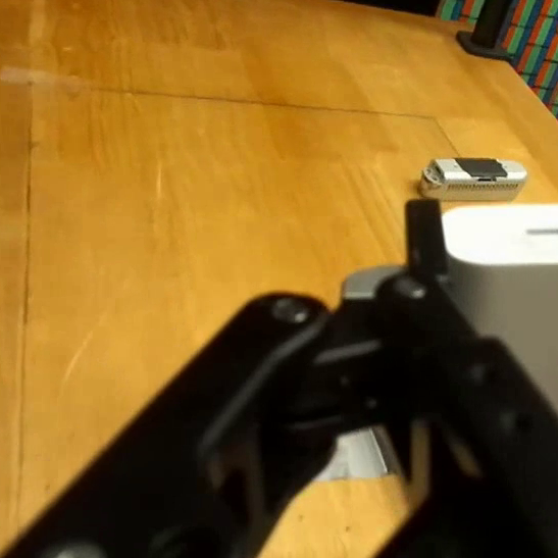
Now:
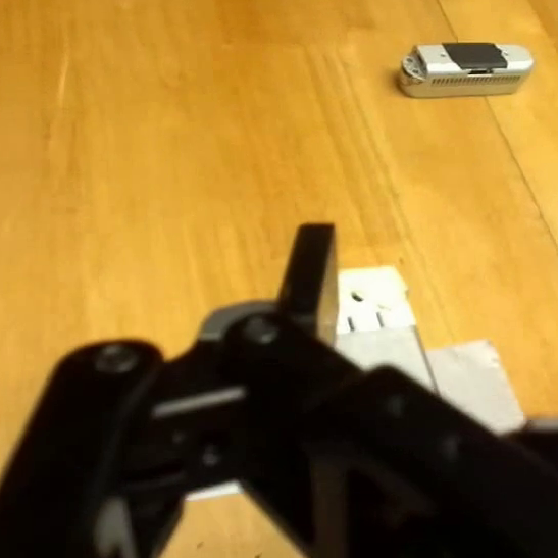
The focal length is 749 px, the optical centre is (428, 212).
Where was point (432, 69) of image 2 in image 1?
[448, 176]
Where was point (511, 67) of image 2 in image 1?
[510, 177]
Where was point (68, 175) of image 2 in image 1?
[170, 248]
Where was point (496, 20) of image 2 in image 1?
[491, 147]
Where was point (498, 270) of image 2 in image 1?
hidden
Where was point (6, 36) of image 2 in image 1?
[112, 149]
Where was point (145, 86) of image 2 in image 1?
[222, 187]
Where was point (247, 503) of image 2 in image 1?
[334, 490]
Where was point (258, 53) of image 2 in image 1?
[306, 166]
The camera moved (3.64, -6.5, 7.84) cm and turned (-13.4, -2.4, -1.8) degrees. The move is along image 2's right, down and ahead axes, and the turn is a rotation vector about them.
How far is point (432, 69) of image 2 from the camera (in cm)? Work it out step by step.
Match in image 1: (448, 176)
Lens distortion: small
Without the rotation = (448, 176) rotated by (13.4, 2.4, 1.8) degrees = (485, -4)
Disparity in y = -4 − 69 = -73 px
Pixels from centre = -4 − 212 = -216 px
Depth = (focal length × move down − pixels from centre × move ahead) ÷ disparity = (749 × (-6.5) − (-216) × 7.84) ÷ (-73) = (-4868.5 − (-1693.44)) ÷ (-73) = -3175.06 ÷ (-73) = 43.5 cm
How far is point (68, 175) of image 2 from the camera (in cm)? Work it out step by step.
Match in image 1: (170, 248)
Lens distortion: small
Without the rotation = (170, 248) rotated by (13.4, 2.4, 1.8) degrees = (202, 64)
Disparity in x = 202 − 68 = 134 px
Pixels from centre = 202 − 428 = -226 px
Depth = (focal length × move right − pixels from centre × move ahead) ÷ disparity = (749 × 3.64 − (-226) × 7.84) ÷ 134 = (2726.36 − (-1771.84)) ÷ 134 = 4498.2 ÷ 134 = 33.6 cm
